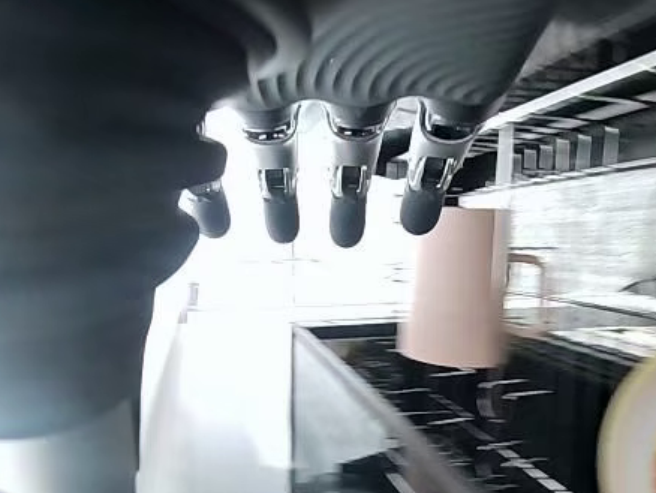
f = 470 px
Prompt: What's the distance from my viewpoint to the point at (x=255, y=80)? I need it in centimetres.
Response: ~8.4 centimetres

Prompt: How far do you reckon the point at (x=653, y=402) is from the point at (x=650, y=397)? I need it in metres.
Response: ~0.003 metres

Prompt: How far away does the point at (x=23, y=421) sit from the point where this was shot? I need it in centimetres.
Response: ~5.9 centimetres

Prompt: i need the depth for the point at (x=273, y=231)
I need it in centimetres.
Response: ~19.6 centimetres

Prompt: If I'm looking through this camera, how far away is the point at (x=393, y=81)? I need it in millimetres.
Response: ~95 millimetres

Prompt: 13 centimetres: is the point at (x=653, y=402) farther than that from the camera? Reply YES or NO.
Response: YES

